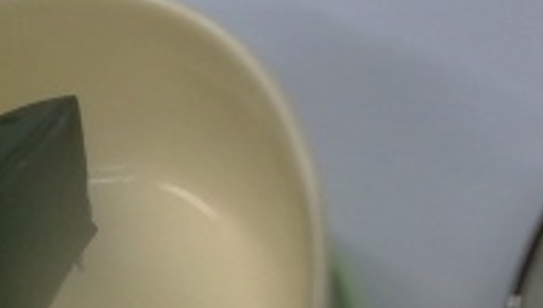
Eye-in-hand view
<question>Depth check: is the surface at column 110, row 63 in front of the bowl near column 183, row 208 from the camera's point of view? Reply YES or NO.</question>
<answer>YES</answer>
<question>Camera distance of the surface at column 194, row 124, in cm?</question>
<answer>14.8</answer>
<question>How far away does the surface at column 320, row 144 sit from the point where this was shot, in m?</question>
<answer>0.173</answer>
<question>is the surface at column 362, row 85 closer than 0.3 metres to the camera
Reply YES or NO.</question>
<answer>YES</answer>
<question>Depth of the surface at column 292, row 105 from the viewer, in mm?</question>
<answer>179</answer>
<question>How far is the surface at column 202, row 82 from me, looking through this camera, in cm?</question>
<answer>13.4</answer>
